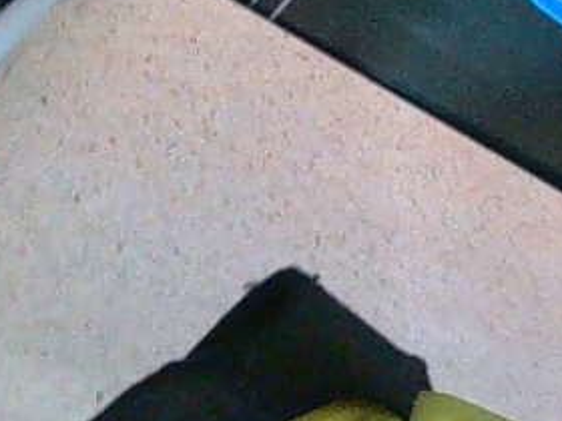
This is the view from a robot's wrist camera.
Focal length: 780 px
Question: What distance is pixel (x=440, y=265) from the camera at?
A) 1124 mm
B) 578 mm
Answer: B

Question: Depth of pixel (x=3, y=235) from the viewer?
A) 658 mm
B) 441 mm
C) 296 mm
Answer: B

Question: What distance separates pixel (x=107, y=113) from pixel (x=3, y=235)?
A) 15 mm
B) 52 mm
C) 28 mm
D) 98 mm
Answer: D

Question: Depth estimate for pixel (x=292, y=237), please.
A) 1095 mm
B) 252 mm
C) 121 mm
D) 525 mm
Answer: D

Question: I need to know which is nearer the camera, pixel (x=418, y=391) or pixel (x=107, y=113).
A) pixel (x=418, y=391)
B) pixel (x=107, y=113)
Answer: A

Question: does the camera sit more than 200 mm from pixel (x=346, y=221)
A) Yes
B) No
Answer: A

